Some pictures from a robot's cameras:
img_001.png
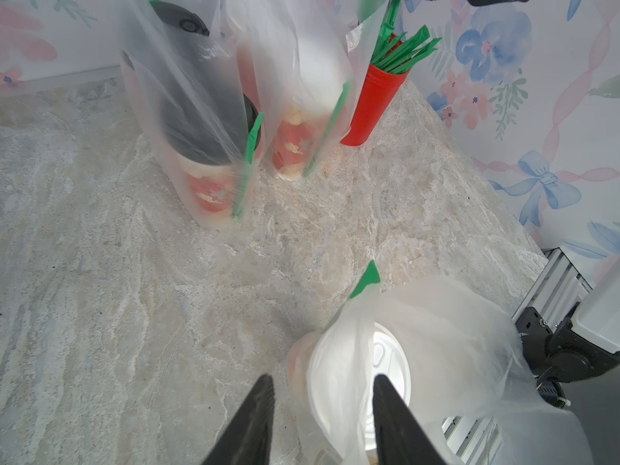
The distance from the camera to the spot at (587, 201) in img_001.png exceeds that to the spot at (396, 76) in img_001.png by 0.124 m.
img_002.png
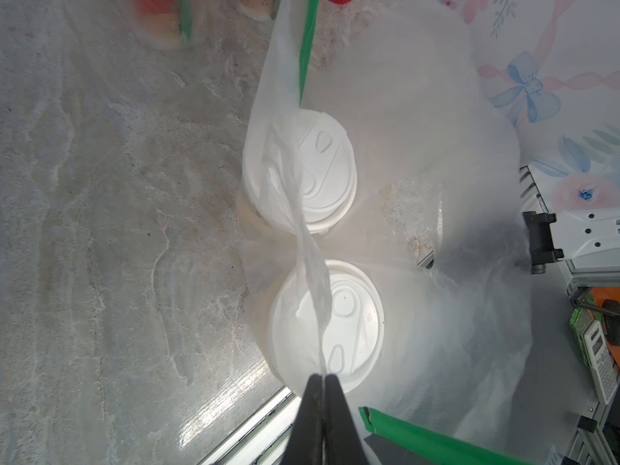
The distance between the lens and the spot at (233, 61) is 0.372 m.
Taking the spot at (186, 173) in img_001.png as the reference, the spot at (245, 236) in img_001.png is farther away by 0.129 m.
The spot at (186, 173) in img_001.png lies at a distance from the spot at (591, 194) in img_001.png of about 0.748 m.
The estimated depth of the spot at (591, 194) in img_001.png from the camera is 0.505 m.
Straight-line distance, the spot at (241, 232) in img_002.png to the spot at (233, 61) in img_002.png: 0.225 m.
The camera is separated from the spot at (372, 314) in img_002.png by 0.188 m.
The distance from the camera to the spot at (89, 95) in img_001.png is 0.412 m.
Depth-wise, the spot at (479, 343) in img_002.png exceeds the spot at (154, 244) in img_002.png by 0.157 m.
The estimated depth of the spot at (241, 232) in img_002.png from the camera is 0.334 m.
